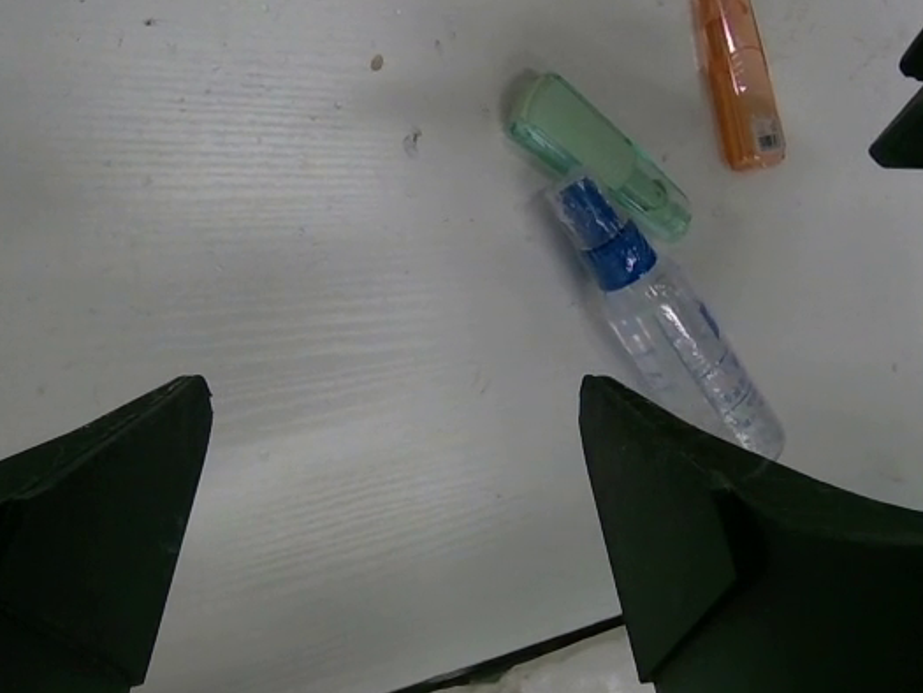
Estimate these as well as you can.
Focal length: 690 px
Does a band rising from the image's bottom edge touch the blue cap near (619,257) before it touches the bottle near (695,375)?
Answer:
no
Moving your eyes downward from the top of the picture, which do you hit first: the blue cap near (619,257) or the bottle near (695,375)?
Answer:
the blue cap
